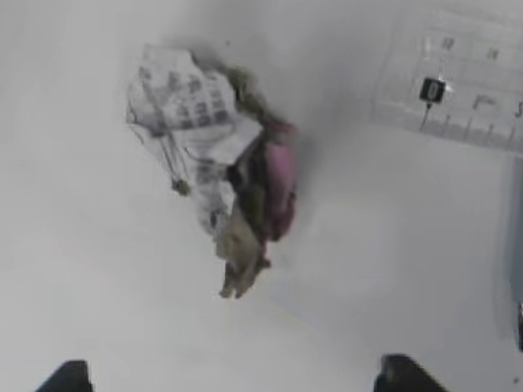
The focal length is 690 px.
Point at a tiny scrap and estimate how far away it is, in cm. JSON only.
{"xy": [203, 120], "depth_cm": 17.2}
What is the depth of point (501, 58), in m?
0.156
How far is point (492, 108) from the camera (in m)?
0.160
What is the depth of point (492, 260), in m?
0.186
